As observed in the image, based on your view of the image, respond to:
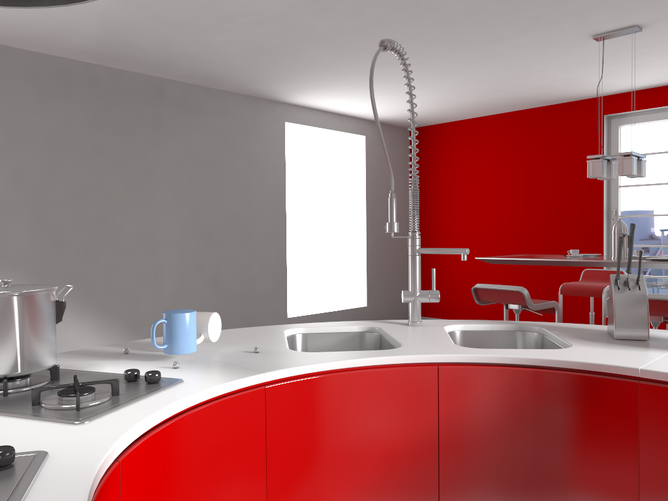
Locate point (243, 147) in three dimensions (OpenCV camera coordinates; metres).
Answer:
(-0.90, -1.03, 5.79)

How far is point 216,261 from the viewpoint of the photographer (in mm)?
5577

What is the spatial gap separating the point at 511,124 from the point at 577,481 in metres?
5.90

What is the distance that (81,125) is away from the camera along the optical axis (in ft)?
15.2

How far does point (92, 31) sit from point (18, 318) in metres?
3.46

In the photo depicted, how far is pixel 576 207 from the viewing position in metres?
6.23

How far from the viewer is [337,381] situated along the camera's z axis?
140 cm

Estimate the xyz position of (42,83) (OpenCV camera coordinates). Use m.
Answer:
(-2.23, -1.28, 4.42)

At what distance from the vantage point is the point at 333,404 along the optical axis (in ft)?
4.58

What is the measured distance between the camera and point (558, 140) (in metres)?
6.35

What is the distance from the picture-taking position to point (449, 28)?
3.98 metres

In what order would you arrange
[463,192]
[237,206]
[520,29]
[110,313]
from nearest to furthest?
[520,29] → [110,313] → [237,206] → [463,192]

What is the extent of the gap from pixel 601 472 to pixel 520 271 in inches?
219

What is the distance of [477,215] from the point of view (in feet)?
23.2

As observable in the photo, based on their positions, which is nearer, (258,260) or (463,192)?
(258,260)

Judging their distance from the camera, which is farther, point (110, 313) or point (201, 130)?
point (201, 130)

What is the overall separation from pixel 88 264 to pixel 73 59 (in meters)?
1.63

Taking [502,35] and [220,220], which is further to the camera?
[220,220]

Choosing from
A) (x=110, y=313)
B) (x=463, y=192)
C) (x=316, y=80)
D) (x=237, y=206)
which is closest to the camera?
(x=110, y=313)

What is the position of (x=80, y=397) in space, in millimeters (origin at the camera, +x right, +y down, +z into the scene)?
(-455, 264, 1039)

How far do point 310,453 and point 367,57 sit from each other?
152 inches

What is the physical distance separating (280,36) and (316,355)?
3220 mm

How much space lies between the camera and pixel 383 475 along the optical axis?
1.45 metres
